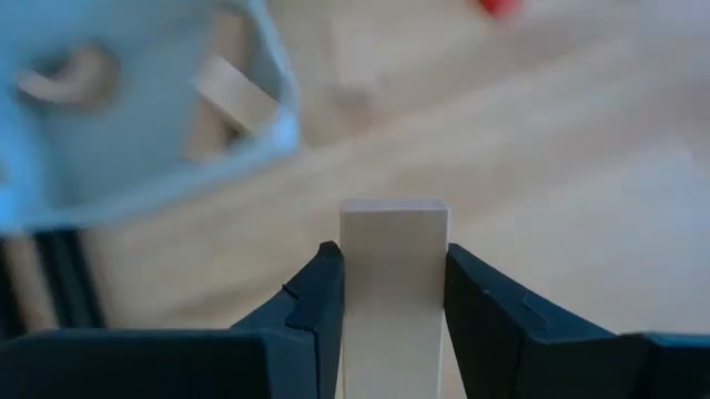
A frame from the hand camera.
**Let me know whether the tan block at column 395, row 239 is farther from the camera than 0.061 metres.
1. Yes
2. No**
1. Yes

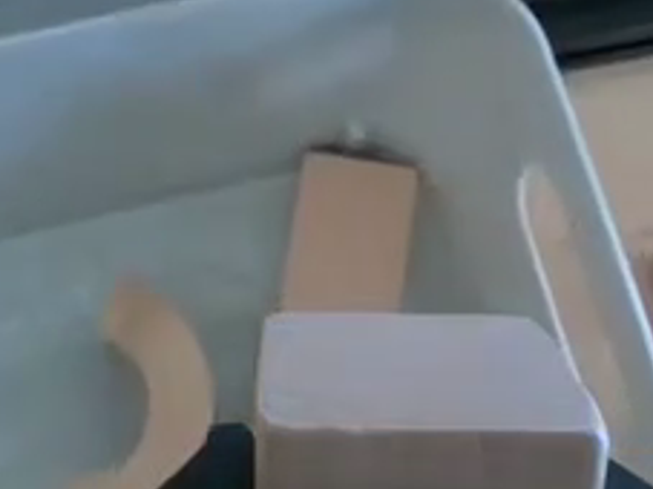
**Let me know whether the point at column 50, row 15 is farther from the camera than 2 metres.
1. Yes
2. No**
2. No

